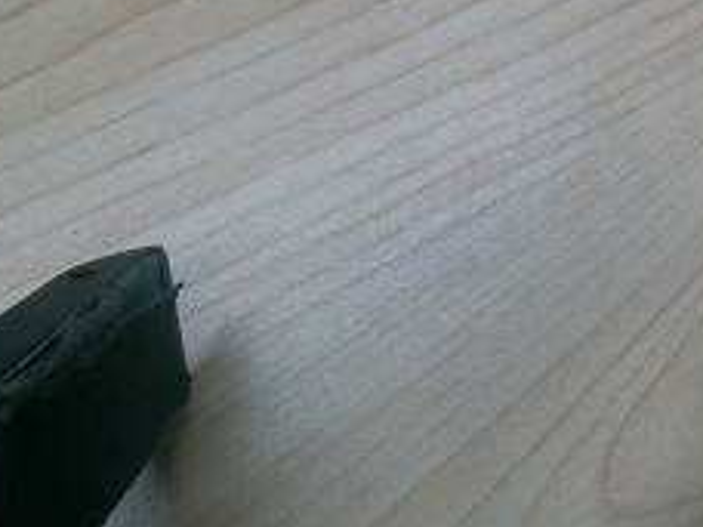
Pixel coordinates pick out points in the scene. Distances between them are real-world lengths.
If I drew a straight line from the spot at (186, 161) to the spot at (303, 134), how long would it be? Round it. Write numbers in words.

Two centimetres.

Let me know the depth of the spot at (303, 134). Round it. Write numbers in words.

Twelve centimetres.

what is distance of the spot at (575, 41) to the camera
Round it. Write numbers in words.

Twelve centimetres.

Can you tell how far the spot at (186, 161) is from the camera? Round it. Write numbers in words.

Twelve centimetres.

